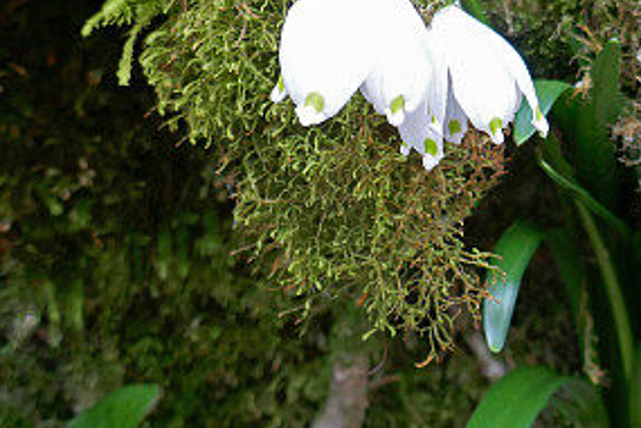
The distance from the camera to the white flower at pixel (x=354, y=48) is 14.3 cm.
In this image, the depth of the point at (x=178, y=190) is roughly 22.4 cm.
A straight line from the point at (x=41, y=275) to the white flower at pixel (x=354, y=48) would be 10.3 cm long.
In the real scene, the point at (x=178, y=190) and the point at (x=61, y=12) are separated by 4.1 cm, point to point.
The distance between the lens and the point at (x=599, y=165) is 19.1 cm.
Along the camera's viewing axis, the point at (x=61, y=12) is 21.3 cm out.
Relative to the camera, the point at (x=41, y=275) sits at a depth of 21.6 cm.
